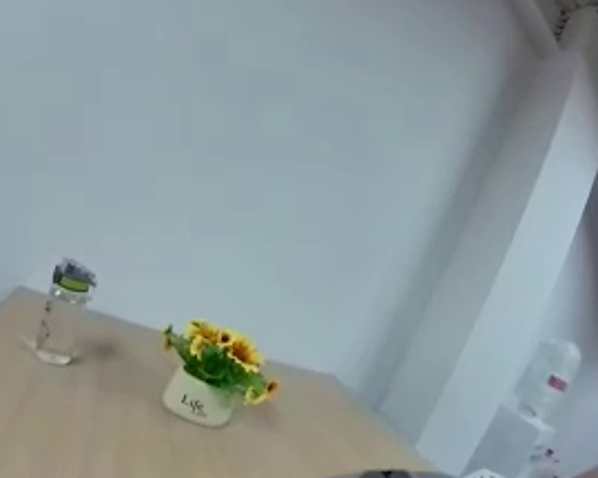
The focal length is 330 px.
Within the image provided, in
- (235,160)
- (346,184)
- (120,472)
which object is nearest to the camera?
(120,472)

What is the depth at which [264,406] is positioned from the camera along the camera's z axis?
0.692m

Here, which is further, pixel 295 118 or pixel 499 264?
pixel 499 264

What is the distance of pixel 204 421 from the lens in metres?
0.523

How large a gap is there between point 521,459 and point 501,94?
5.865ft

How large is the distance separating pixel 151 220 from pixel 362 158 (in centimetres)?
65.2

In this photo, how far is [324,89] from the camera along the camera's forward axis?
101.0 centimetres

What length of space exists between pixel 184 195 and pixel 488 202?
1155mm

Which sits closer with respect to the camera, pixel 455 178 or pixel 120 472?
pixel 120 472

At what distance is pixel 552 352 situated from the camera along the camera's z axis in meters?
1.380

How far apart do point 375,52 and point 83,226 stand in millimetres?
990

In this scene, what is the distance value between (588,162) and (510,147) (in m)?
0.464

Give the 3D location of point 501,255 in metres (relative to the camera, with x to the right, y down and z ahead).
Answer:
(0.763, 0.039, 1.129)

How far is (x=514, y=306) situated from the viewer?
1173mm

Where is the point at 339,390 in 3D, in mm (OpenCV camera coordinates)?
(121, 485, 995)

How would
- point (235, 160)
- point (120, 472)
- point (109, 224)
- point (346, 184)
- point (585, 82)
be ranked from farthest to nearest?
point (585, 82) > point (346, 184) > point (235, 160) > point (109, 224) > point (120, 472)

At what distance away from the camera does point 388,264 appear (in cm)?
119.1

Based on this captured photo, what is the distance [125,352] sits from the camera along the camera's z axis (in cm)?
67.6

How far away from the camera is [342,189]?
1077 mm

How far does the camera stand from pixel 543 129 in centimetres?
121.3

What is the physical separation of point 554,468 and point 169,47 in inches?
139.80

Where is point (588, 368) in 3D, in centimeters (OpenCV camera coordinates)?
(272.3, 113.5, 226.6)

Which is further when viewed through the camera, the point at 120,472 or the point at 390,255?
the point at 390,255
